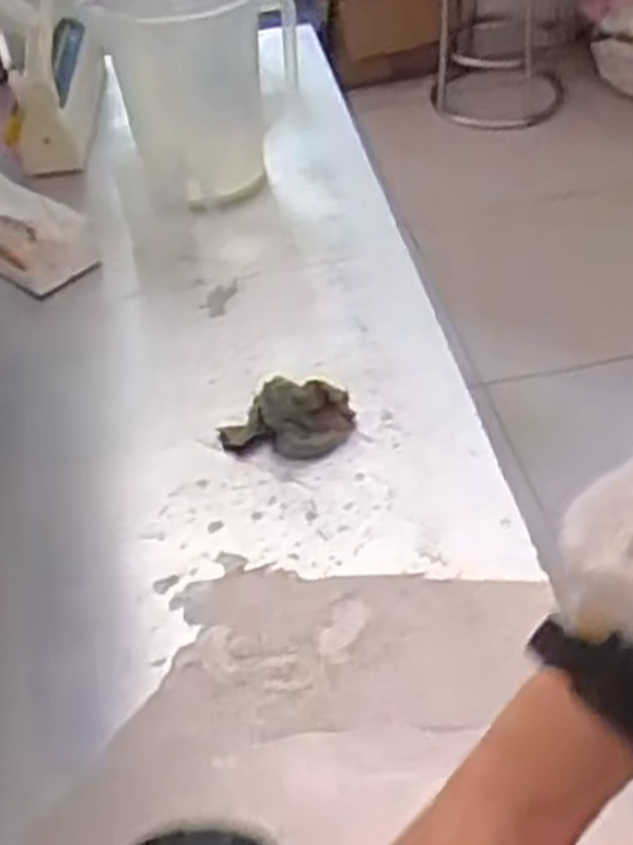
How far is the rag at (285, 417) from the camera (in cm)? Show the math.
Opposite edges: (218, 427), (349, 437)
Actual size: about 12.3 cm
Size in pixels = sqrt((349 - 218)^2 + (437 - 427)^2) = 131 px
Focal length: about 1020 px
Depth = focal length * actual size / size in pixels = 1020 * 12.3 / 131 = 95.8 cm
